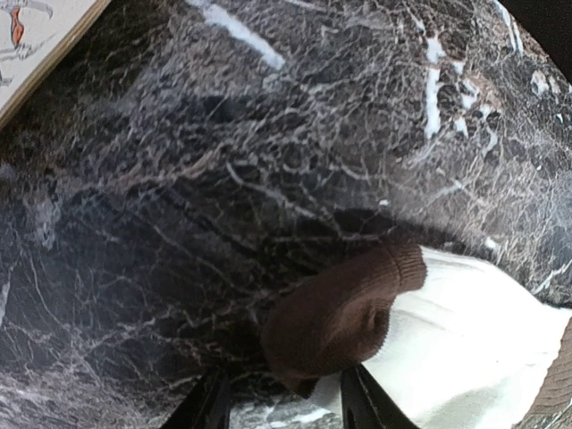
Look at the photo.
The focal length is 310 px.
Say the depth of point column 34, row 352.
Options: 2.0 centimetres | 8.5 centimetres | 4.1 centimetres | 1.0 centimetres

8.5 centimetres

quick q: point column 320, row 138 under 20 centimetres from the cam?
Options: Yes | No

Yes

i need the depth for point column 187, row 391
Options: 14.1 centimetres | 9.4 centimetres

9.4 centimetres

